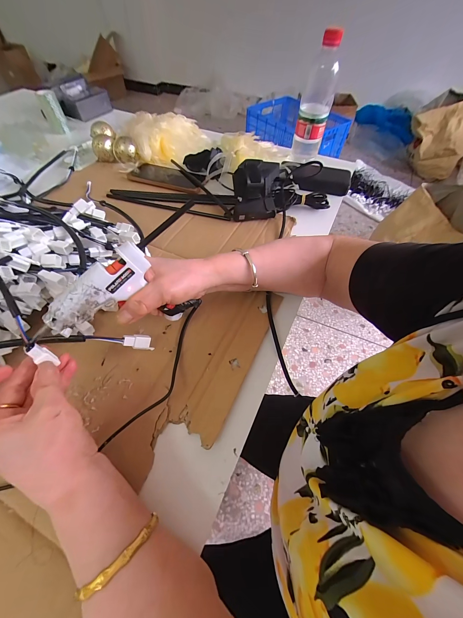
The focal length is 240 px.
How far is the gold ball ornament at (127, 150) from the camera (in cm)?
54.9
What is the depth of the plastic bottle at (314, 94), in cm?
48.3
